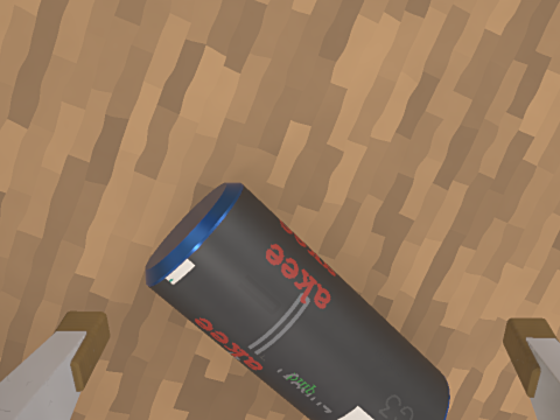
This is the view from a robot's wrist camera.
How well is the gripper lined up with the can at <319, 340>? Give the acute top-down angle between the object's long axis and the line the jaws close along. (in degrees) about 45°
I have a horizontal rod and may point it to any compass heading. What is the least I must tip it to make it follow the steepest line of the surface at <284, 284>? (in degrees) about 32°
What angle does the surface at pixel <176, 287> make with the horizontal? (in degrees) about 30°
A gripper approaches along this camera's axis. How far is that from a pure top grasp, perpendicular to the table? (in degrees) about 15°
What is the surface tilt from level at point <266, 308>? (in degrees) about 8°
